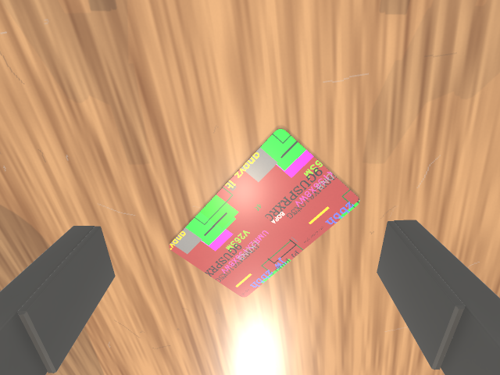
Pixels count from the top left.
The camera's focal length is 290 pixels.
Estimate the left/right move needed to align the gripper with the card at (264, 216). Answer: Looks like 0.009 metres to the right.
Estimate the left/right move needed to align the gripper with point (494, 133). Answer: Looks like 0.105 metres to the right.
Estimate the left/right move needed to align the gripper with point (444, 7). Answer: Looks like 0.072 metres to the right.
Estimate the left/right move needed to align the gripper with point (494, 270). Answer: Looks like 0.132 metres to the right.
Which direction, up or down in its own view, must the hand go to point right at point (494, 270)? Answer: Go down.
